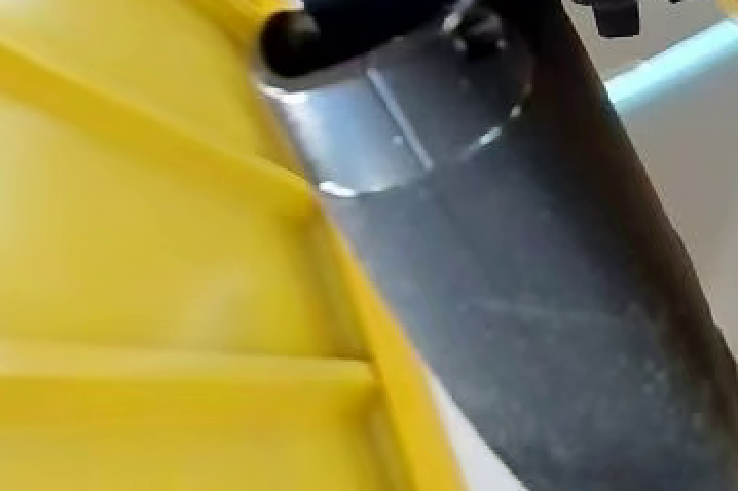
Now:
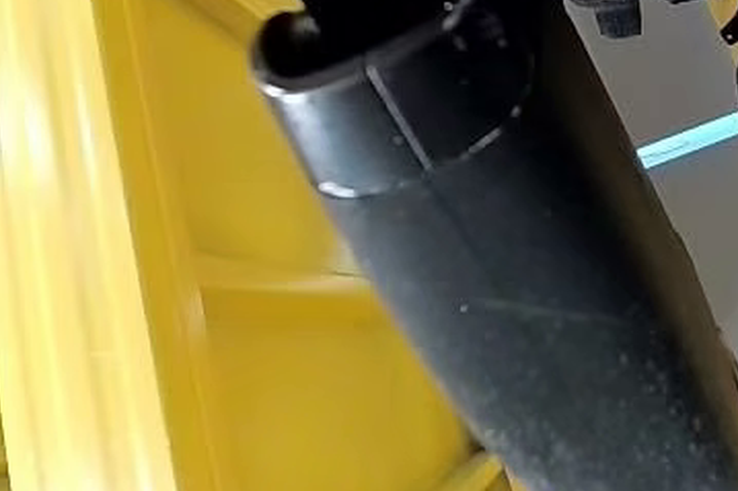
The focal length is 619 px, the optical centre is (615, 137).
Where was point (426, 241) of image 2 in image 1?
on the gripper
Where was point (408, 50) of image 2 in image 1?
on the gripper
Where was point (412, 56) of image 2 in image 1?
on the gripper
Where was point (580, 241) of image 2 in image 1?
on the gripper
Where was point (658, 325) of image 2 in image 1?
on the gripper
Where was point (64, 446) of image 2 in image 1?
out of view
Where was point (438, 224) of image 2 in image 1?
on the gripper
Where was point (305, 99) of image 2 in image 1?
on the gripper
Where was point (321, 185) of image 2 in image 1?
on the gripper
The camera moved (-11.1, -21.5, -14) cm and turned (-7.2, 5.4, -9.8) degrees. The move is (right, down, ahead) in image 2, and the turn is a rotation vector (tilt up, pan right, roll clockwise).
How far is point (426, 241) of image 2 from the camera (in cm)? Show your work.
In image 1: it moves with the camera, so can't triangulate
Estimated depth ≈ 6.9 cm
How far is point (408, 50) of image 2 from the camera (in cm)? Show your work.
In image 1: it moves with the camera, so can't triangulate
Estimated depth ≈ 6.1 cm
